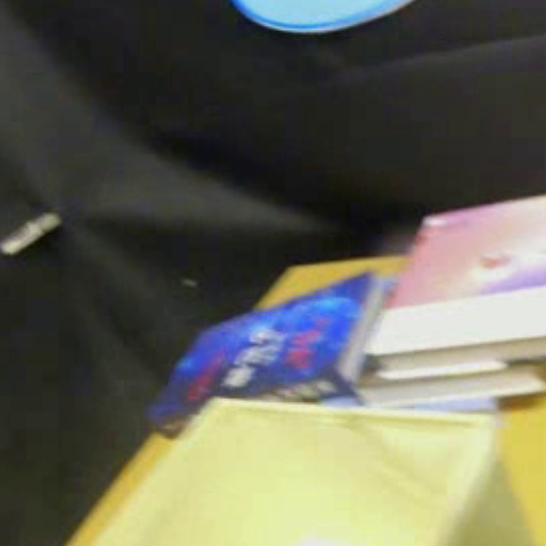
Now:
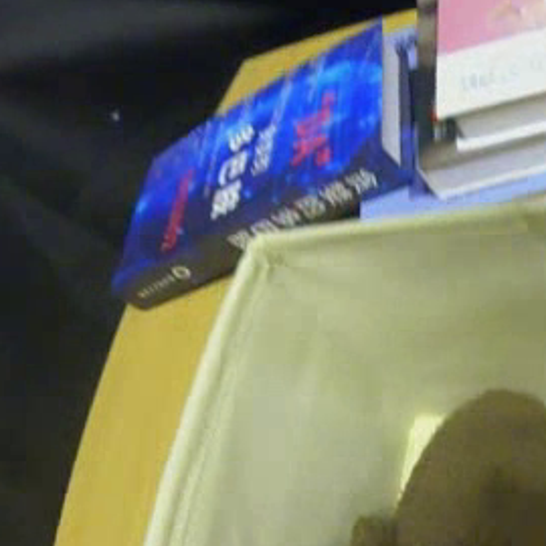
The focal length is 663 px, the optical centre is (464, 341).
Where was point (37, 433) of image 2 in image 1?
[50, 511]
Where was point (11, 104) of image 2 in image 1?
[111, 246]
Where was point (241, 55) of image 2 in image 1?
[288, 262]
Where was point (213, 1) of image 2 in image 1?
[280, 206]
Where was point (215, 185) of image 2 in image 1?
[234, 364]
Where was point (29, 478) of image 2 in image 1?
[30, 542]
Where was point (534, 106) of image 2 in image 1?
[431, 356]
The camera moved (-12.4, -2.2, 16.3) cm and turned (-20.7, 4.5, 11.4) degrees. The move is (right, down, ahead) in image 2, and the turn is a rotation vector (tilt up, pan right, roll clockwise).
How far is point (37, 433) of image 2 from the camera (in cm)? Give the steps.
Match in image 1: (50, 511)
Lens distortion: too large to triangulate
Depth by eye ≈ 77.0 cm
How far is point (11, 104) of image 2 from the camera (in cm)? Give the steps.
Match in image 1: (111, 246)
Lens distortion: too large to triangulate
Depth by eye ≈ 69.9 cm
